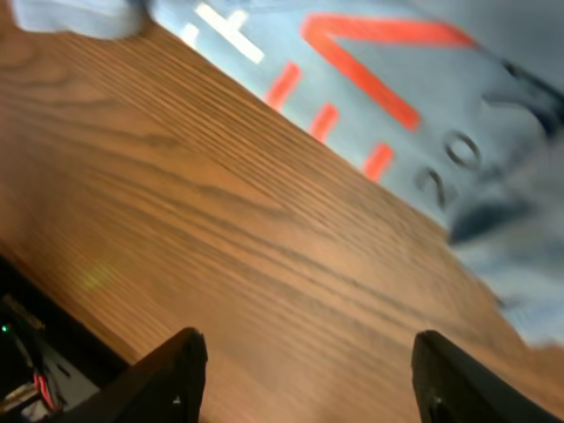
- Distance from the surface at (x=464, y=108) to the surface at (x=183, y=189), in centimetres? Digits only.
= 14.9
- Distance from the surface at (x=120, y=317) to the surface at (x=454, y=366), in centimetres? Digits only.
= 27.8
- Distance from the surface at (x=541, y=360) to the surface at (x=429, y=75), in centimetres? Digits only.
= 12.4
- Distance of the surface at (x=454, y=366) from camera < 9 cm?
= yes
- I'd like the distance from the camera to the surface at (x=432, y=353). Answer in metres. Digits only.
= 0.078
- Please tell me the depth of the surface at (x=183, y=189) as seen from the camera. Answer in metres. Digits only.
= 0.217
